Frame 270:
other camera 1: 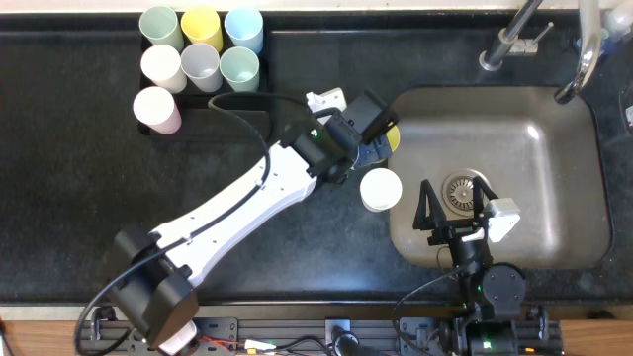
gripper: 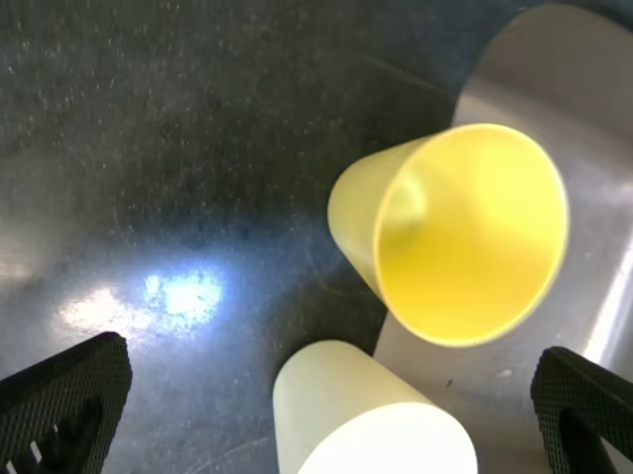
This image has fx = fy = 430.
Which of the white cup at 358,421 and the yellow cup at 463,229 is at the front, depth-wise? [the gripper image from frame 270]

The white cup.

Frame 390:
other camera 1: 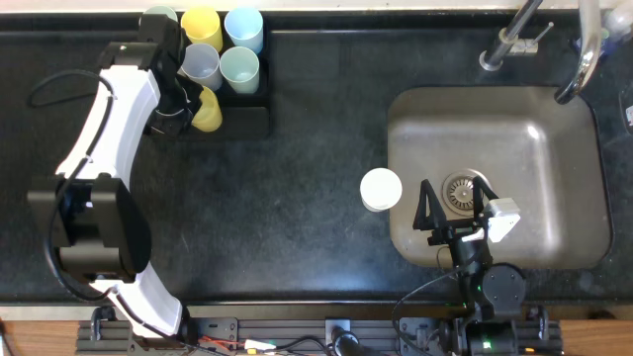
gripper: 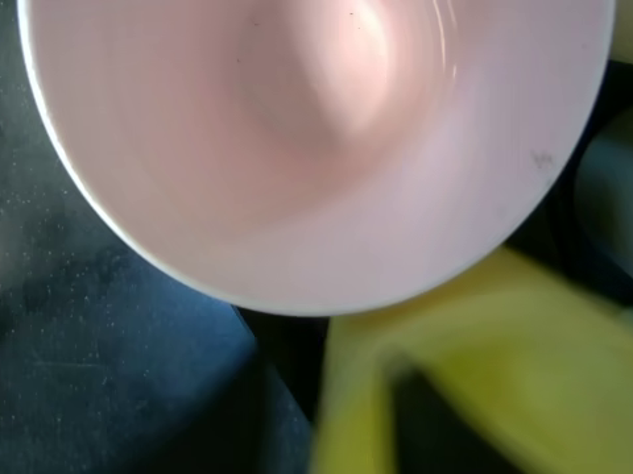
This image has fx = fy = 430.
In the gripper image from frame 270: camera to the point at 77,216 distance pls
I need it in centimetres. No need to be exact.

18 centimetres.

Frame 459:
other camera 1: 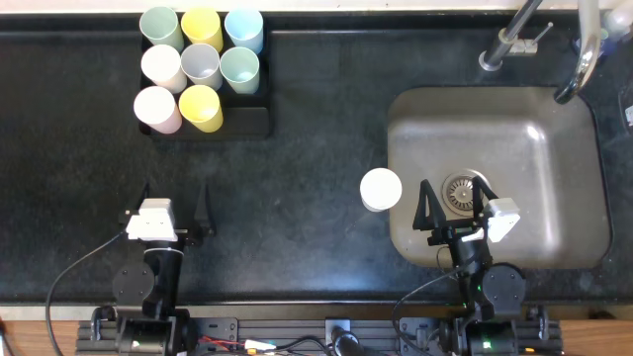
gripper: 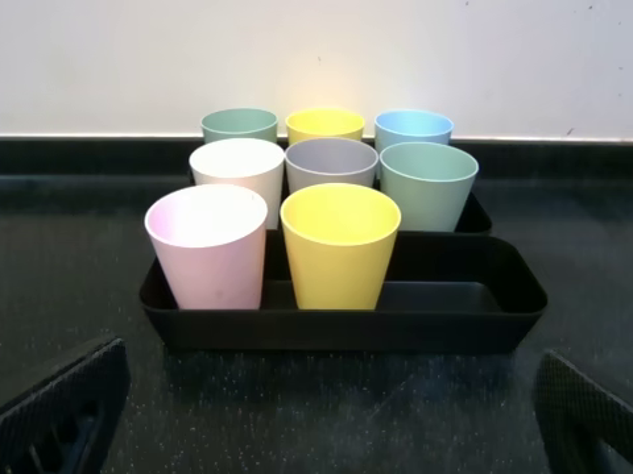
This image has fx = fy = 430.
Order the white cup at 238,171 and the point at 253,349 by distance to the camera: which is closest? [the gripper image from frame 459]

The point at 253,349.

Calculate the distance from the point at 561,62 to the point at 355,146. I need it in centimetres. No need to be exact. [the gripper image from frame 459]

26 centimetres.

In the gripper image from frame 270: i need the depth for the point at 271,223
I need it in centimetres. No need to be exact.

21 centimetres.

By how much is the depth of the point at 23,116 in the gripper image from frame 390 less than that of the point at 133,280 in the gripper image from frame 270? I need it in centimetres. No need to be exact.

5 centimetres.

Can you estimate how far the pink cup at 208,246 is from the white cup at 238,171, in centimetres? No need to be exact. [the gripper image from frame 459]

12 centimetres.

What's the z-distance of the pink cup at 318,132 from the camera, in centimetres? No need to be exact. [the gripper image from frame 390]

13 centimetres.

